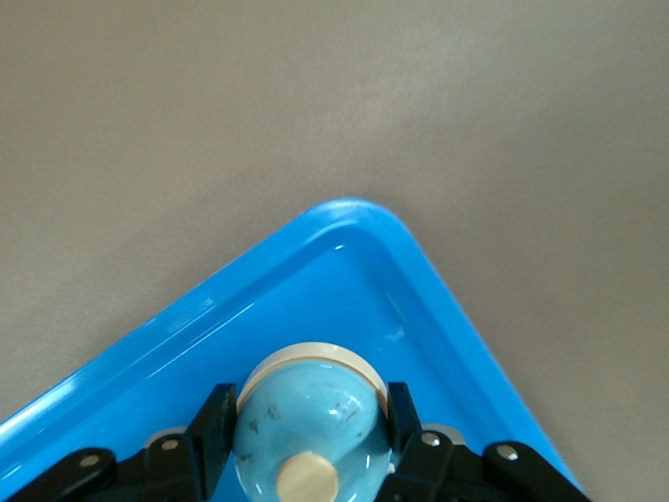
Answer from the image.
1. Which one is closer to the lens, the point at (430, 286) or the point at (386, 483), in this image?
The point at (386, 483).
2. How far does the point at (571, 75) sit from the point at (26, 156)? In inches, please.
About 12.2 inches.
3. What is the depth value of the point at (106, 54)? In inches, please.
About 8.5 inches.
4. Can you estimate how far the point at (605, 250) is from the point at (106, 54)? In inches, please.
About 12.1 inches.
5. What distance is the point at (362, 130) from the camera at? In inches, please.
About 9.0 inches.
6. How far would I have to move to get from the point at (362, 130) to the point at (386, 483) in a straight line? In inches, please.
About 7.3 inches.
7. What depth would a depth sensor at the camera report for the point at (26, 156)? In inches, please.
About 8.4 inches.
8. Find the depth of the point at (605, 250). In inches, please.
About 9.6 inches.
